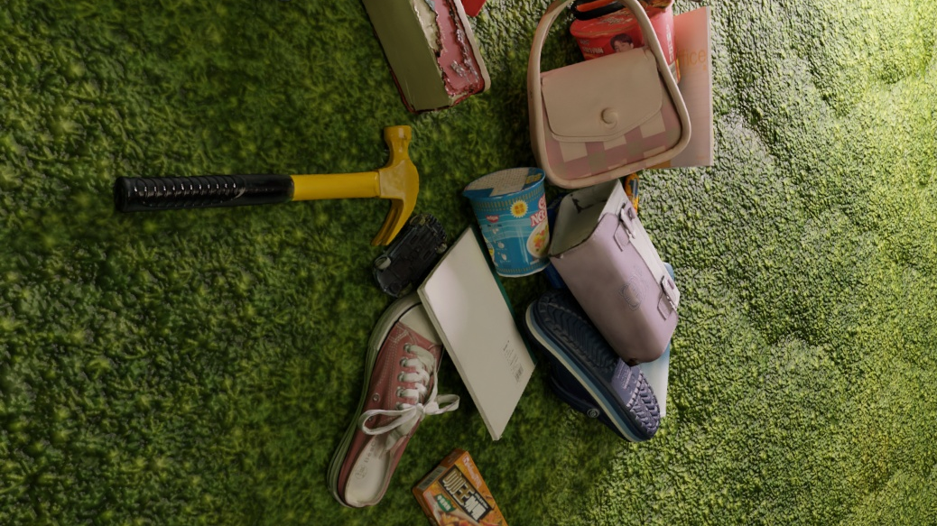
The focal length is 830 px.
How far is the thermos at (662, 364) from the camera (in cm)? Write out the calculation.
Edge pixels: (670, 264), (660, 414)
Physical span across the view ~ 21.3 cm
Apparent span = sqrt((670 - 660)**2 + (414 - 264)**2) = 150 px
Distance from the camera = focal length * physical span / apparent span = 830 * 21.3 / 150 = 117.9 cm
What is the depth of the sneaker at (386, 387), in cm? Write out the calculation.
Edge pixels: (417, 297), (350, 507)
Physical span across the view ~ 23.5 cm
Apparent span = sqrt((417 - 350)**2 + (507 - 297)**2) = 220 px
Distance from the camera = focal length * physical span / apparent span = 830 * 23.5 / 220 = 88.7 cm
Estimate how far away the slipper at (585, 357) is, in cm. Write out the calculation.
Edge pixels: (527, 307), (652, 437)
Physical span across the view ~ 23.4 cm
Apparent span = sqrt((652 - 527)**2 + (437 - 307)**2) = 180 px
Distance from the camera = focal length * physical span / apparent span = 830 * 23.4 / 180 = 107.9 cm
